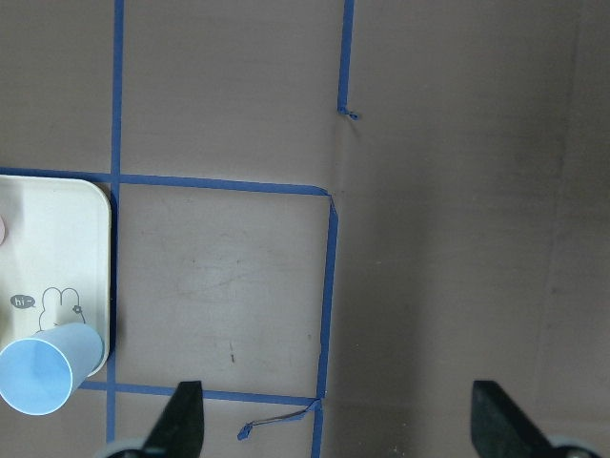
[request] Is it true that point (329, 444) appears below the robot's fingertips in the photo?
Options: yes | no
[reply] yes
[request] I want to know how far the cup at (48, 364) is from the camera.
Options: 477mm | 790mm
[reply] 477mm
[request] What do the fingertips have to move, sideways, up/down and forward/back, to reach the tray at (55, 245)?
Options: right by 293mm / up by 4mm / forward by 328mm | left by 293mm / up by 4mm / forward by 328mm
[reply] left by 293mm / up by 4mm / forward by 328mm
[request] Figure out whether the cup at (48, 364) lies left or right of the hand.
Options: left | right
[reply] left
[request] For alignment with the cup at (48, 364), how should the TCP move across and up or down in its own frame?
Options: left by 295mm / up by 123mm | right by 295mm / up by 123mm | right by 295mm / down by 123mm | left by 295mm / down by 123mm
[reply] left by 295mm / down by 123mm
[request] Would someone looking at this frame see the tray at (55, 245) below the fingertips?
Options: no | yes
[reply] no
